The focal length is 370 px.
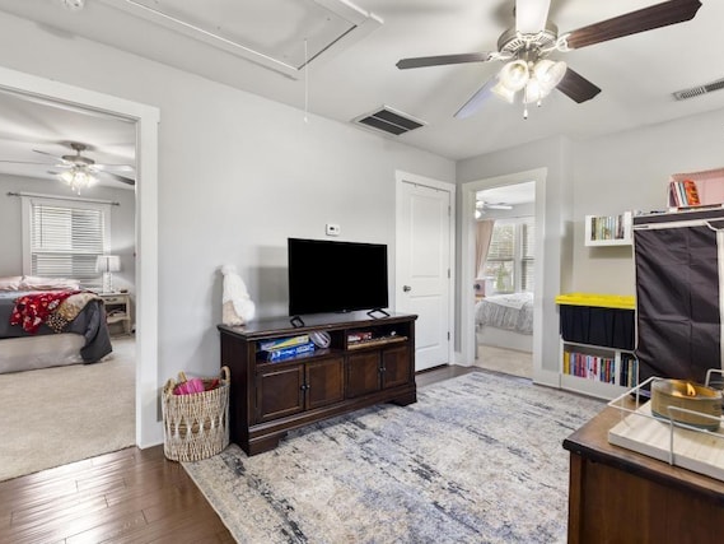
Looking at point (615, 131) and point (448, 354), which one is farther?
point (448, 354)

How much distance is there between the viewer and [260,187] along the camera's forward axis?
2943 millimetres

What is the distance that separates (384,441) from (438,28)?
2.54m

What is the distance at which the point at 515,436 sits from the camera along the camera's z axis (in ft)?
8.35

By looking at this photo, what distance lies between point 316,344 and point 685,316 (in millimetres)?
2249

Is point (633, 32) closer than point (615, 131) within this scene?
Yes

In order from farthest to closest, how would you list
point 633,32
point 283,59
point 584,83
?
point 283,59 → point 584,83 → point 633,32

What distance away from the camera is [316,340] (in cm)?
285

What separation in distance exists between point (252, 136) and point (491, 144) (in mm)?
2473

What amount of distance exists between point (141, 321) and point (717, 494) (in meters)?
2.68

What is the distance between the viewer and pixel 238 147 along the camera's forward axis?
283cm

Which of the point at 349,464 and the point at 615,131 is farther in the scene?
the point at 615,131

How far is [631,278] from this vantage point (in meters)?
3.35

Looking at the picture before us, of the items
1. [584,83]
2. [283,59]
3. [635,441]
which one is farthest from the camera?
[283,59]

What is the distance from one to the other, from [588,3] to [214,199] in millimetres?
2507

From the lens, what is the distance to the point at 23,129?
3837 mm

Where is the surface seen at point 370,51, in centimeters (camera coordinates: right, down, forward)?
(6, -136, 230)

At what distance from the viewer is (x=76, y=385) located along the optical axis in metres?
3.67

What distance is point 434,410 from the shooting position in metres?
3.02

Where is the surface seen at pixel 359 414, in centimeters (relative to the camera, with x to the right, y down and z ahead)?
(-2, 113, 297)

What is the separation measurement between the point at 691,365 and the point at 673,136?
3094 millimetres

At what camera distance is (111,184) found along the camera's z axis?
6344 mm

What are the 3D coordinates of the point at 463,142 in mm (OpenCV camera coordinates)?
(1068, -1359, 3861)
